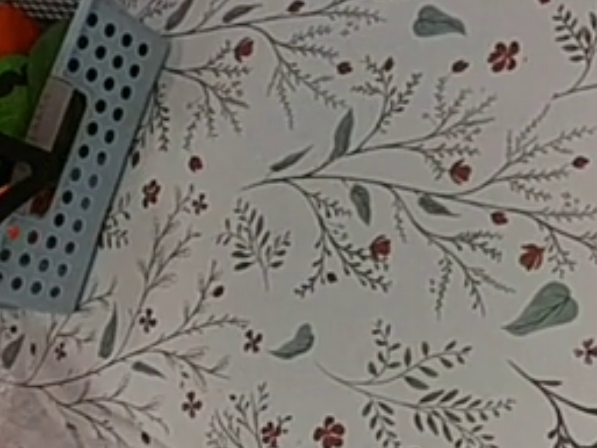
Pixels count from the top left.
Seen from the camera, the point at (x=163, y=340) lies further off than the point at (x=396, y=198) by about 72 mm.
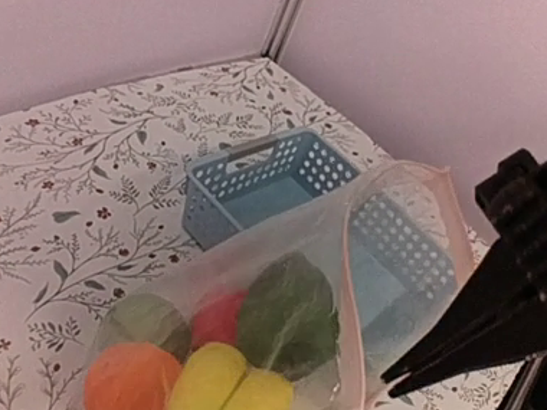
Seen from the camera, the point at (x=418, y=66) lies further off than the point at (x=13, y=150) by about 236 mm.
